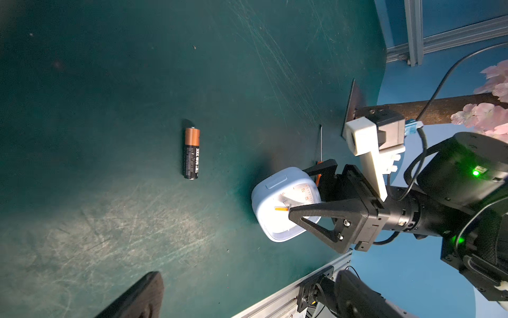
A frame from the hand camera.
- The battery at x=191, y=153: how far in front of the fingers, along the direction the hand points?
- 10.7cm
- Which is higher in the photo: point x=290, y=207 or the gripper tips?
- Point x=290, y=207
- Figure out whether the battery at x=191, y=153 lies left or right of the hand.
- Left
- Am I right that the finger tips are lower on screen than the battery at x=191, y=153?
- Yes
